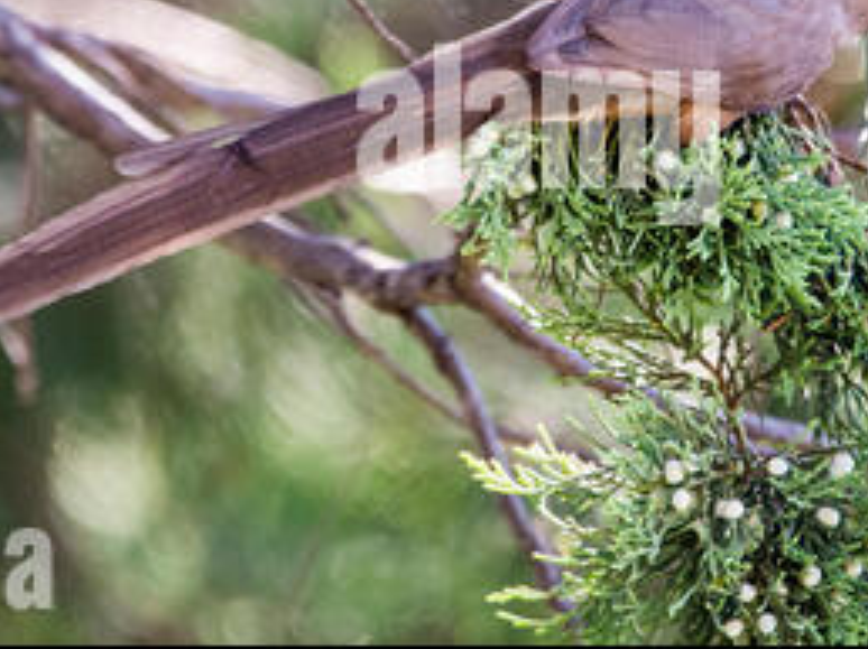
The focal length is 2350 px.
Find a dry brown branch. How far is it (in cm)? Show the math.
Location: (486, 442)
Endpoints: (422, 311), (563, 610)
Size in the image = sqrt((563 - 422)^2 + (610 - 311)^2) = 331 px
Actual size: about 10.9 cm
Distance from the camera = focal length * actual size / size in the image = 2350 * 10.9 / 331 = 77.4 cm
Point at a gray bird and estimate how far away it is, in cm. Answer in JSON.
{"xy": [590, 21], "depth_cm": 57.0}
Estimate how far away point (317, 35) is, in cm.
98.0
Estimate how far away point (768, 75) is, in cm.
57.7
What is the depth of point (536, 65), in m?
0.570
